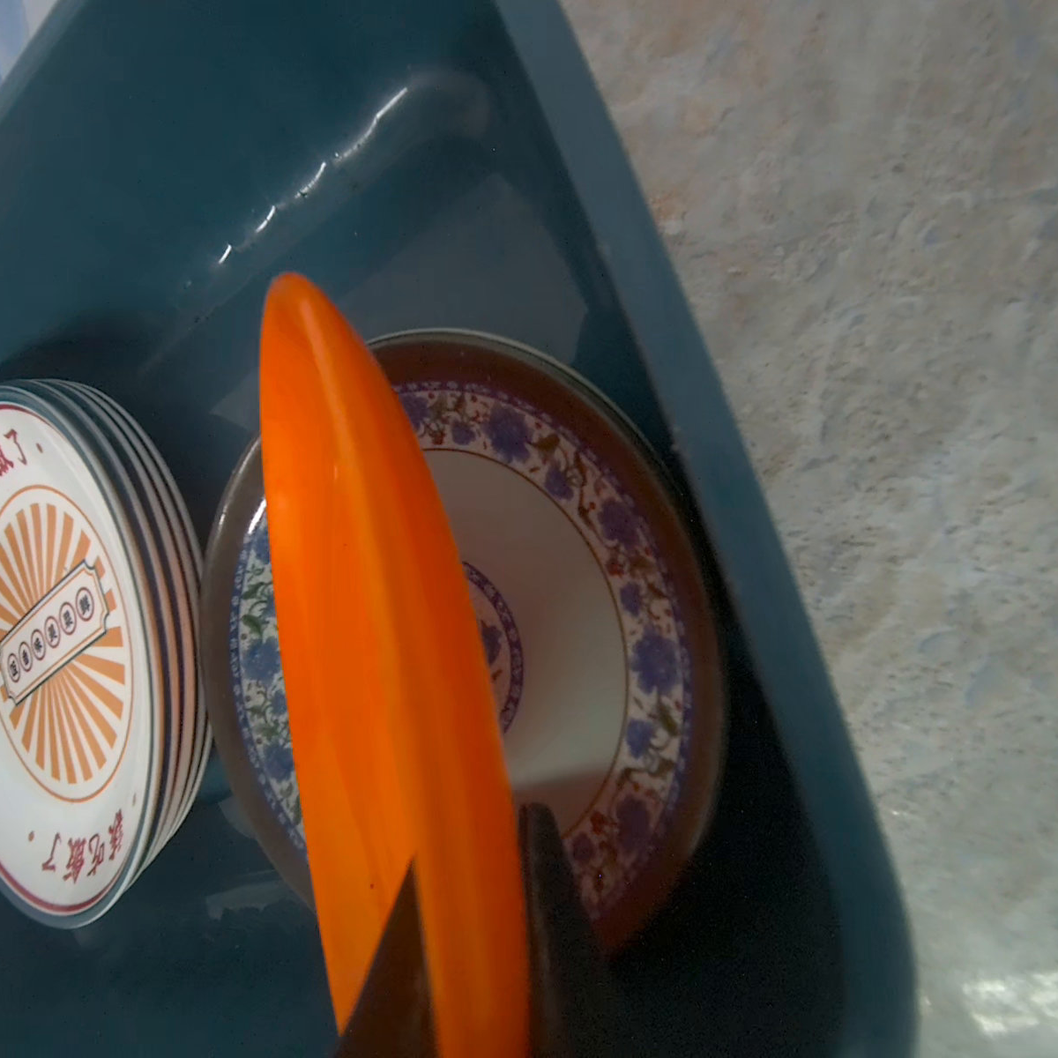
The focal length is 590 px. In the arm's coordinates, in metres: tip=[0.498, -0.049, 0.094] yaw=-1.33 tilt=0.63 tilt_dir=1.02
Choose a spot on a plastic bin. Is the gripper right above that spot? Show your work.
Plastic bin: at (390, 148)
Spot straight below the gripper: (576, 746)
Error right in the picture ≈ -0.059 m
Error up in the picture ≈ 0.151 m
Picture right, in the arm's axes = (cos(yaw), sin(yaw)) = (cos(-1.33), sin(-1.33)) = (0.238, -0.971)
Picture up, in the arm's axes = (-sin(yaw), cos(yaw)) = (0.971, 0.238)
Move = error right * picture right + error up * picture up = -0.059 * (0.238, -0.971) + 0.151 * (0.971, 0.238) = (0.133, 0.093) m
Goal = tip + move = (0.498, -0.049) + (0.133, 0.093) = (0.631, 0.044) m
Distance to move = sqrt(0.133^2 + 0.093^2) = 0.162 m
Lined up (within 0.02 m)? 0.162 >= 0.02, so no
